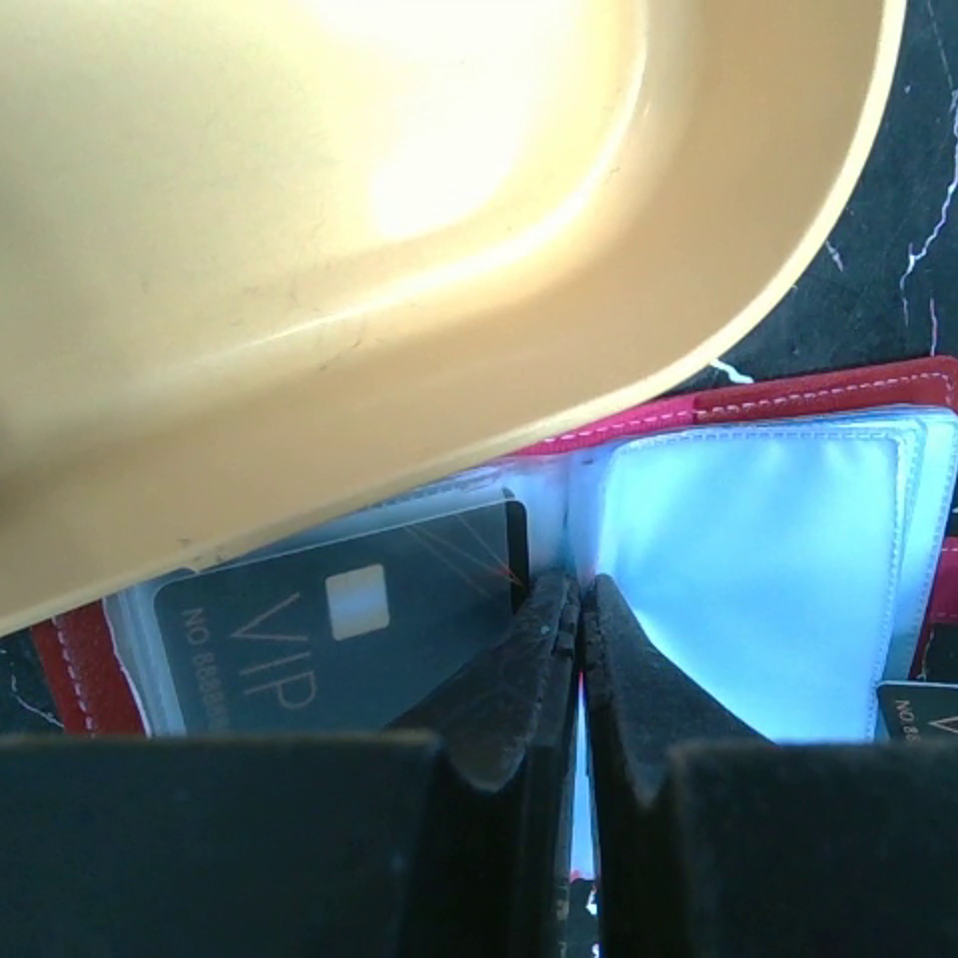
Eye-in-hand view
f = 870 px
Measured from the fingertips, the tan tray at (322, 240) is 7.1 cm away.
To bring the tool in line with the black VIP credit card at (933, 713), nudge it right.
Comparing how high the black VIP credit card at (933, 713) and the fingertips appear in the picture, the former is lower.
